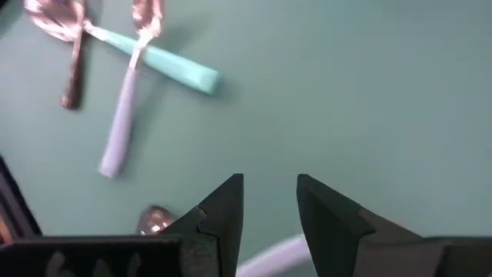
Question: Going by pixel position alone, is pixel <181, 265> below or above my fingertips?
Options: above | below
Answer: below

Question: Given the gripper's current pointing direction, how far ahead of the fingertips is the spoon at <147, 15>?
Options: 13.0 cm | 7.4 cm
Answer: 13.0 cm

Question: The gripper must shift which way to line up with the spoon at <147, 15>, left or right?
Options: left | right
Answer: left

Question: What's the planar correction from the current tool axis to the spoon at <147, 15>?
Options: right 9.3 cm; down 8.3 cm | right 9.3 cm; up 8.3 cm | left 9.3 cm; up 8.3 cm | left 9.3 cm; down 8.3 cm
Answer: left 9.3 cm; up 8.3 cm

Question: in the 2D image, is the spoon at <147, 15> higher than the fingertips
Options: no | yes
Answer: yes

